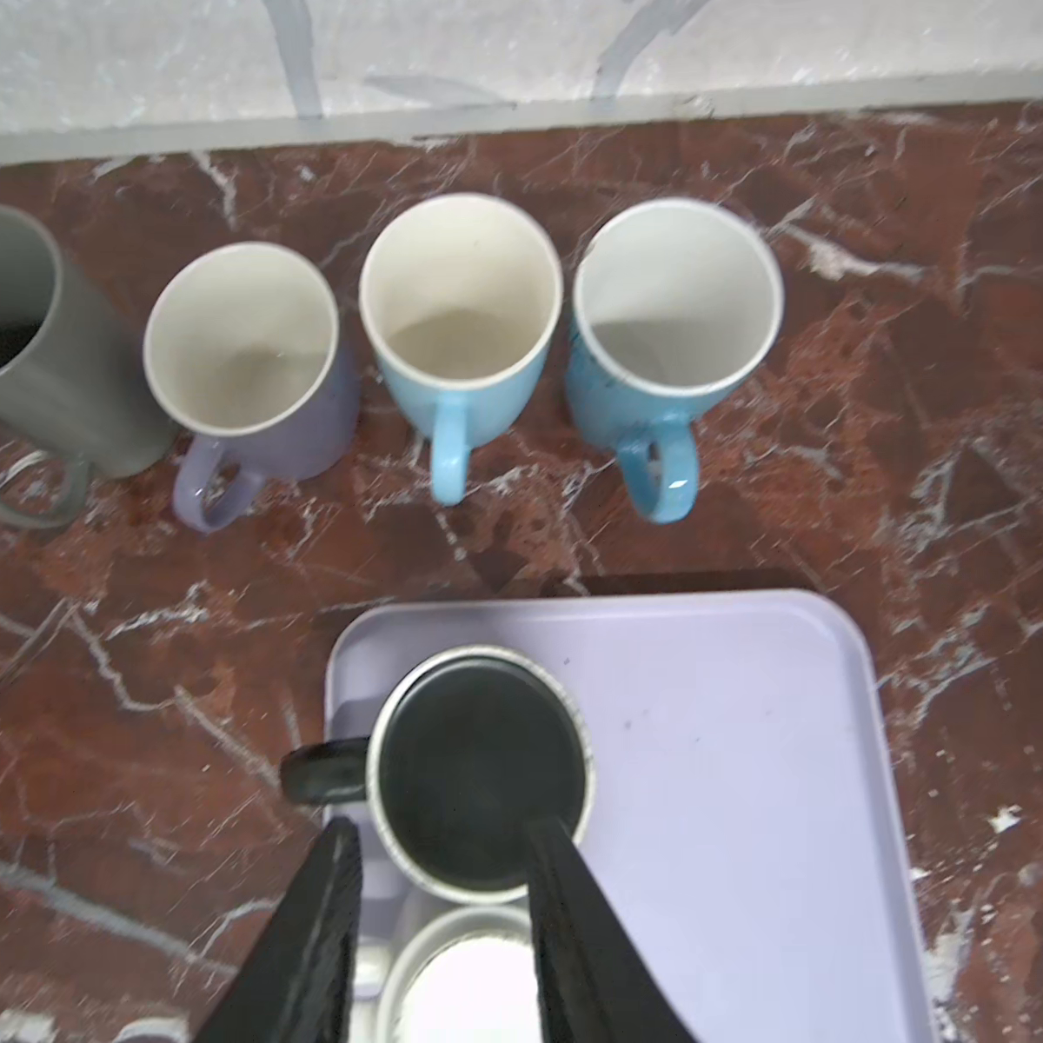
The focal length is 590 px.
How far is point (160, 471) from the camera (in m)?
0.34
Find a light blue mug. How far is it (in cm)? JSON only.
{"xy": [680, 276], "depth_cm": 26.0}
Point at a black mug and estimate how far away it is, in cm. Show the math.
Pixel: (472, 762)
Edges: (381, 841), (575, 707)
Size in pixels = √((575 - 381)² + (841 - 707)²) = 236 px
True size ≈ 7.9 cm
Depth = focal length · true size / size in pixels = 590 · 7.9 / 236 = 19.8 cm
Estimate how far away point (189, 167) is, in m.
0.38
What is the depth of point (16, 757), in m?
0.31
